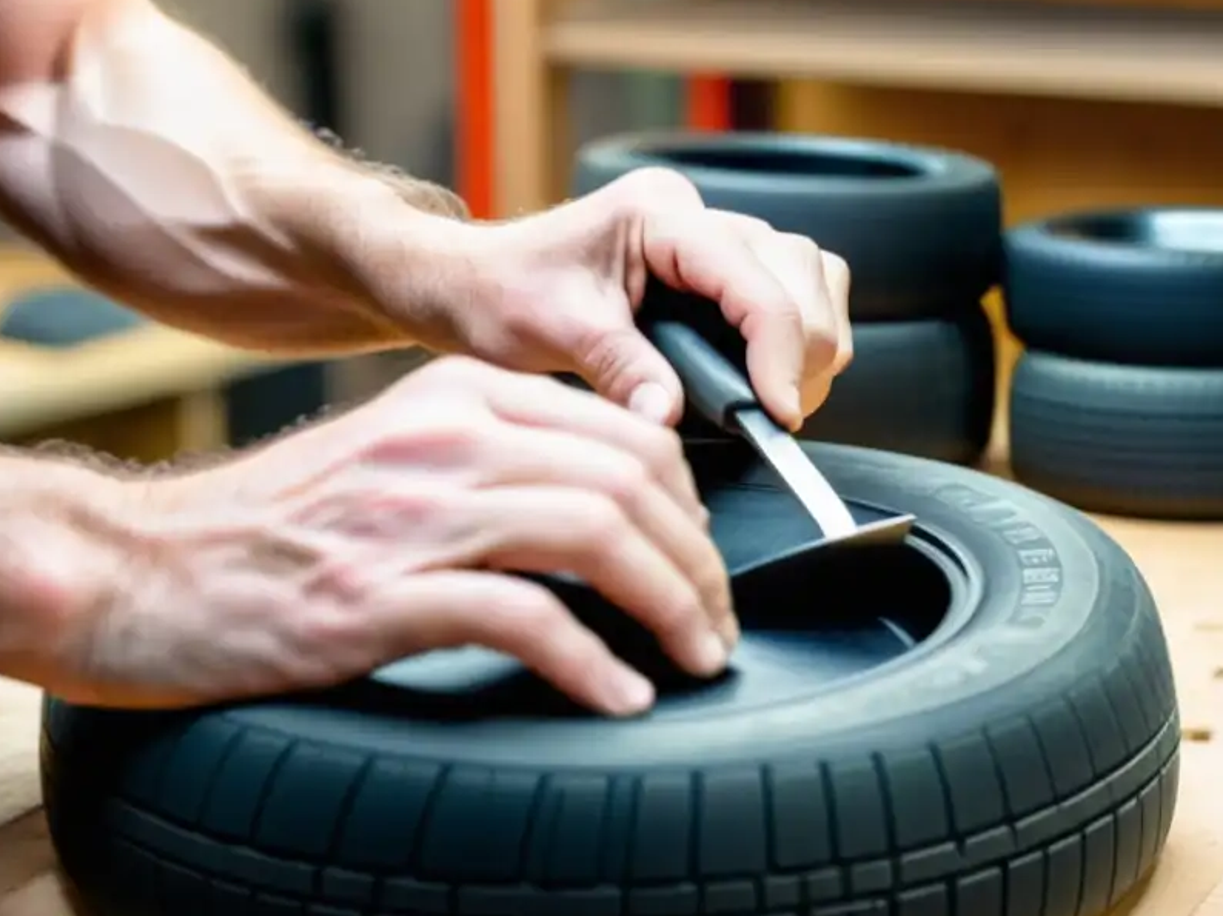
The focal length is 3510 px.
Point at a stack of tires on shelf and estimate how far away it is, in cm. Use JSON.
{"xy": [889, 259], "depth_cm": 145.7}
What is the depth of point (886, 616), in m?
1.086
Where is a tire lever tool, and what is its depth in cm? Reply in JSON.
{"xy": [767, 441], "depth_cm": 110.3}
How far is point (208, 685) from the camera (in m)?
0.952
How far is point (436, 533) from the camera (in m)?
0.942
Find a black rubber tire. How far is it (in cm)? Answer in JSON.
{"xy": [664, 822], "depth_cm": 91.1}
